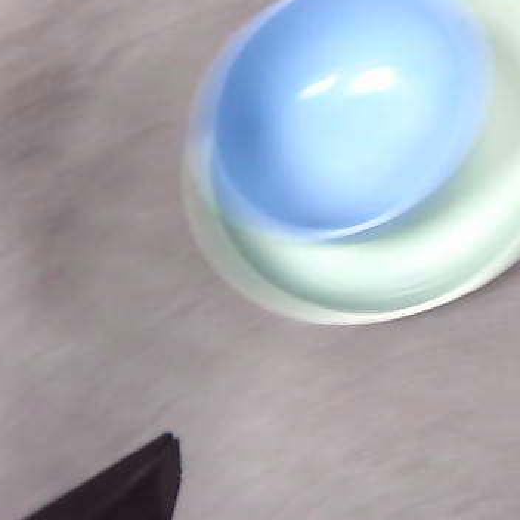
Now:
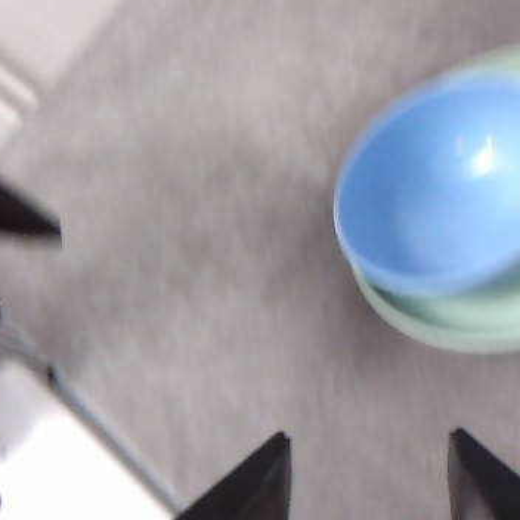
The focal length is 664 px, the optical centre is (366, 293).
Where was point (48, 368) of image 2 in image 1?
out of view
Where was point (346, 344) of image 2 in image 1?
[30, 282]
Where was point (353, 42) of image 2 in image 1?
out of view
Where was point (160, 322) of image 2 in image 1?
out of view
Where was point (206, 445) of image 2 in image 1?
out of view
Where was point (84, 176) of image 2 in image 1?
out of view
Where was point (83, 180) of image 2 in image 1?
out of view
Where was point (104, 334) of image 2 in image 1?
out of view
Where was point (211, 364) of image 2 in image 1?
out of view
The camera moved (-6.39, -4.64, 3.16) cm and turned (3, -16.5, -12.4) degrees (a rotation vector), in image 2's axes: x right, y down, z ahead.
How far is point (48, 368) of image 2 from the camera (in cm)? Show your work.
Same point in image 1: out of view, so can't triangulate
Estimated depth ~ 52.6 cm
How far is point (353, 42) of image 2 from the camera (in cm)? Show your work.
Same point in image 1: out of view, so can't triangulate
Estimated depth ~ 53.3 cm
